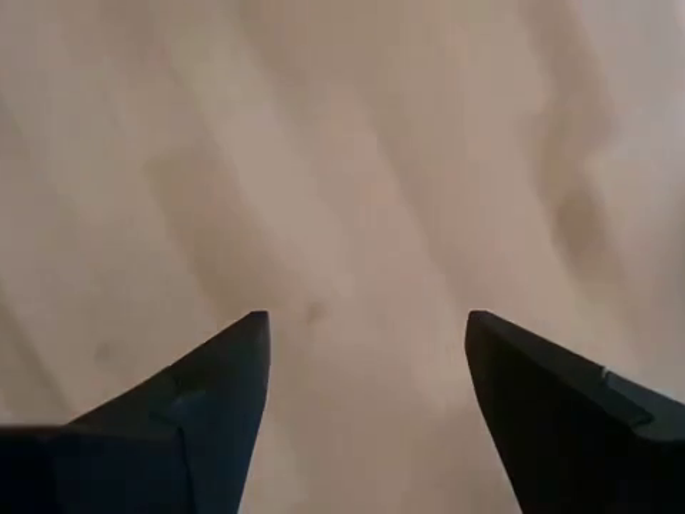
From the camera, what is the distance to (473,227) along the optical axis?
1.056 ft

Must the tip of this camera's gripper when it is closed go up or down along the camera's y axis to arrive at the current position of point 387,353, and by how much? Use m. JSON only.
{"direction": "down", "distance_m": 0.045}

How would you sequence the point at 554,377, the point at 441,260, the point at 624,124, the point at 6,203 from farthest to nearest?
the point at 624,124
the point at 441,260
the point at 6,203
the point at 554,377

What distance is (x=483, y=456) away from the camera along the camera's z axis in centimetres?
32.5

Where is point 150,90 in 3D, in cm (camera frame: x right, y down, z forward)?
(-11.2, -9.7, 26.6)

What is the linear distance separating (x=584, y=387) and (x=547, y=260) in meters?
0.291

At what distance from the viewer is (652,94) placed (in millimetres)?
362

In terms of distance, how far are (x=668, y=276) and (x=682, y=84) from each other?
0.495ft

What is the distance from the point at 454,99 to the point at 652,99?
0.558 ft

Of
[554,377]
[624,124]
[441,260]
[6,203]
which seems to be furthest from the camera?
[624,124]

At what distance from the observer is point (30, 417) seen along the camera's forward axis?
251 mm

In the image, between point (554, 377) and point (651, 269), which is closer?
point (554, 377)

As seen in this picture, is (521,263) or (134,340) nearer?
(134,340)

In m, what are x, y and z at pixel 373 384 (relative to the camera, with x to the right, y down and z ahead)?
(0.020, 0.083, 0.304)

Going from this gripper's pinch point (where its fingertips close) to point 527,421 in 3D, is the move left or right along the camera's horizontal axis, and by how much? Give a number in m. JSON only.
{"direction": "right", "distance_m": 0.025}

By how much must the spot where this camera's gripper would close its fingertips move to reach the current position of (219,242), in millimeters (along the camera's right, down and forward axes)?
(-82, -28, 167)

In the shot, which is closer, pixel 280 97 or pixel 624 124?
pixel 280 97

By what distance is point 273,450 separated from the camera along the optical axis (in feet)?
0.940

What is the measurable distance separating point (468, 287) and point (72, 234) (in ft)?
0.820

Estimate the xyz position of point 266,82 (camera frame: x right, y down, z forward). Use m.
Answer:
(-0.047, -0.107, 0.283)

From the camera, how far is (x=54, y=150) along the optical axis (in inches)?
9.95

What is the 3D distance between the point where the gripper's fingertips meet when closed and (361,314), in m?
0.193

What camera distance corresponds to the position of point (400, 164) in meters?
0.307

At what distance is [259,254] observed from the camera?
28.3 cm

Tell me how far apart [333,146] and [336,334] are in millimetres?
120

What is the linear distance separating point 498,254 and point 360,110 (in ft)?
0.451

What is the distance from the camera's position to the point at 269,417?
28.6 cm
